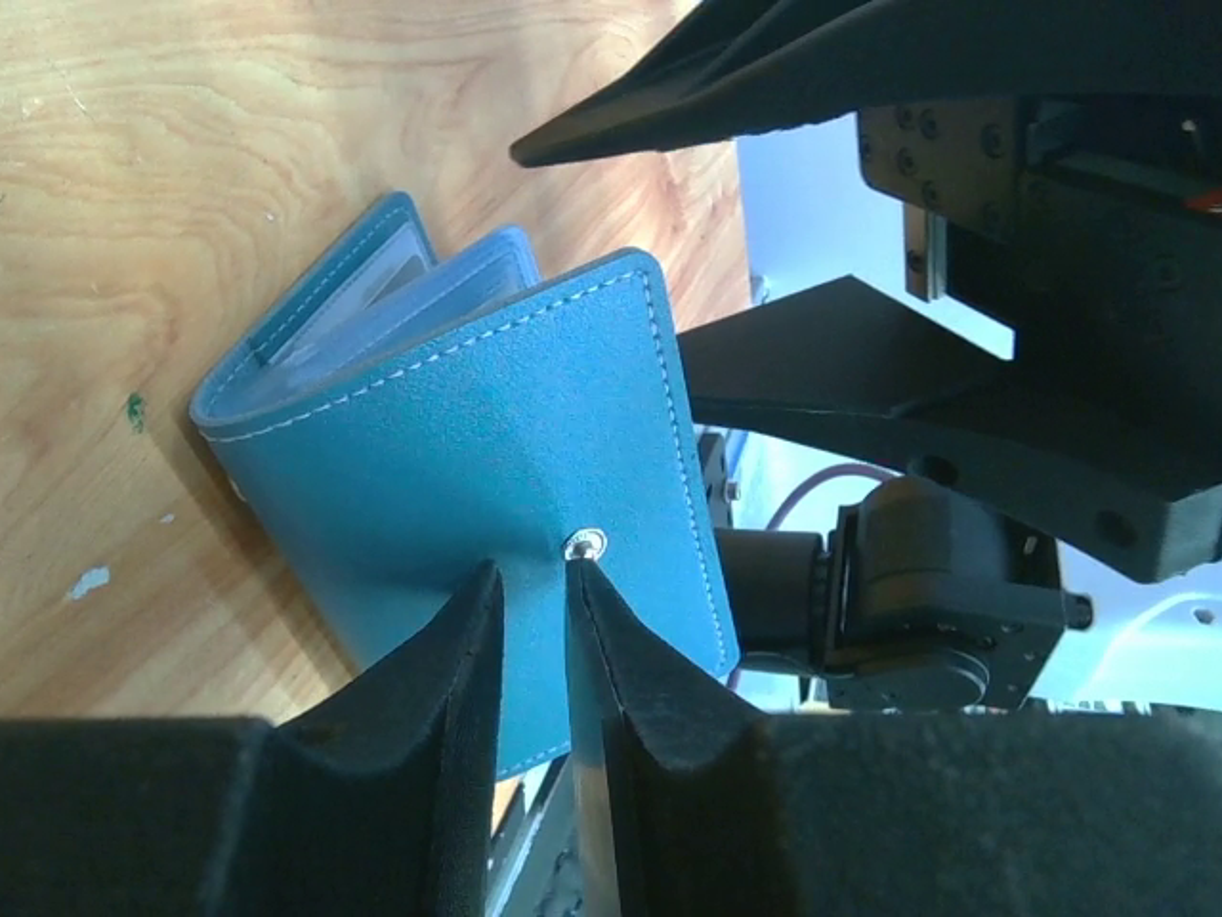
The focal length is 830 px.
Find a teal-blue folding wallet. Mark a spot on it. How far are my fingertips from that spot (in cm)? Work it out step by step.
Where the fingertips would meet: at (533, 570), depth ≈ 14.9 cm
Teal-blue folding wallet: at (442, 415), depth ≈ 12.9 cm
Ahead = object depth - fingertip depth = 12.9 - 14.9 = -2.0 cm
Right of the fingertips ≈ -1.4 cm
Down from the fingertips ≈ -2.6 cm
Straight-line distance = √(ahead² + right² + down²) = √((-2.0)² + (-1.4)² + (-2.6)²) = 3.6 cm
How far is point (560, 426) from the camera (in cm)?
13.6
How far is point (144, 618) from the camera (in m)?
0.124
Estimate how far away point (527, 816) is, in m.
0.250
